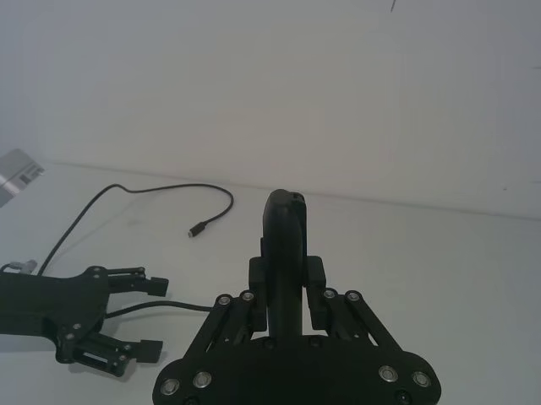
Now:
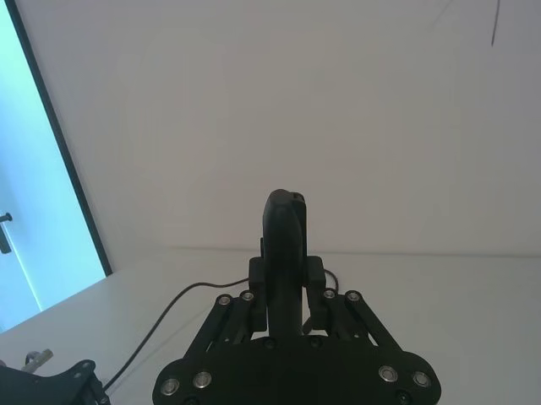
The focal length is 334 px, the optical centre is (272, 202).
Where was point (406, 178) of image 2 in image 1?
[305, 119]
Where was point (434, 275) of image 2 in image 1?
[313, 208]
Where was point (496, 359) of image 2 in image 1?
[344, 271]
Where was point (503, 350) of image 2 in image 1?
[351, 265]
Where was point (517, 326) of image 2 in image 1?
[365, 248]
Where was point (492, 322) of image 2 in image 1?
[348, 245]
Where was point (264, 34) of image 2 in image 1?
out of view
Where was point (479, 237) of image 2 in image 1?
[355, 181]
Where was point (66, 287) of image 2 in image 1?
out of view
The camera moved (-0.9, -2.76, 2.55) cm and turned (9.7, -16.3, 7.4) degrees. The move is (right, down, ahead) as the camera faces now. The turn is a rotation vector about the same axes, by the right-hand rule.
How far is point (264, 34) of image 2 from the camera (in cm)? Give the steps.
Same point in image 1: out of view, so can't triangulate
Depth ≈ 58.2 cm
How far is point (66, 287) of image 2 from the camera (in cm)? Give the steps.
Same point in image 1: out of view, so can't triangulate
Depth ≈ 135.3 cm
